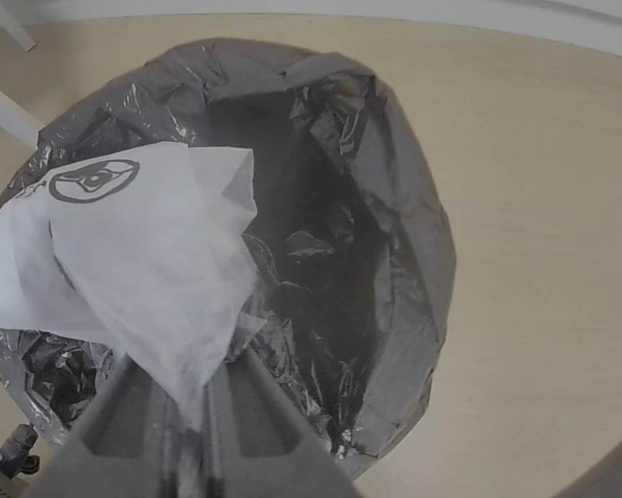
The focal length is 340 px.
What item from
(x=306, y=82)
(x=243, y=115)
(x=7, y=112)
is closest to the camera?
(x=306, y=82)

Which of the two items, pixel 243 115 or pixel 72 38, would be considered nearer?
pixel 243 115

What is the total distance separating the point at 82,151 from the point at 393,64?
0.409 meters

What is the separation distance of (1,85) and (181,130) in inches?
25.22

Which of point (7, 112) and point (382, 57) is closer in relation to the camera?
point (7, 112)

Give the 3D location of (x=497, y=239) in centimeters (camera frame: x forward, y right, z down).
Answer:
(39.4, 20.8, -0.2)

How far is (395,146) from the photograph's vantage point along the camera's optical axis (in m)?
0.143

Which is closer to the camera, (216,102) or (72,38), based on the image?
(216,102)

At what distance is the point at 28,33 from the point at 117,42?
276mm

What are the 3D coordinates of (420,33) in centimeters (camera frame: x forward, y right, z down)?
(43.8, 17.3, -28.2)

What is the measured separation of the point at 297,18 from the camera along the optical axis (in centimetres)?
44.5

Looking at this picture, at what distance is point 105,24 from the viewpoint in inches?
17.84

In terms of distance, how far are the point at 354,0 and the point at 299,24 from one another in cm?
8.8

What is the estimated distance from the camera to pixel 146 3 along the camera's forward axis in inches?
16.56

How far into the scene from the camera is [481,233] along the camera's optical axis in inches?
15.57

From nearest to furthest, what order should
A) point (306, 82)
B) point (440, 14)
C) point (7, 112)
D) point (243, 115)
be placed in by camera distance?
point (306, 82), point (243, 115), point (7, 112), point (440, 14)

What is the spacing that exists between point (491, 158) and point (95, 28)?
0.670 meters

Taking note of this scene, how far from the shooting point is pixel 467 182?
405 mm

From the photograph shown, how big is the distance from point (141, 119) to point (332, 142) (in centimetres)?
10.5

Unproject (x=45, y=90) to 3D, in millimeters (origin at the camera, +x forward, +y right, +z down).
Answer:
(435, -454, -260)

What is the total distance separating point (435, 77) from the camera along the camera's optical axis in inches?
16.84

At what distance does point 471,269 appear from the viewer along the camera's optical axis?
0.390 m

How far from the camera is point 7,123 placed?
25.2 centimetres
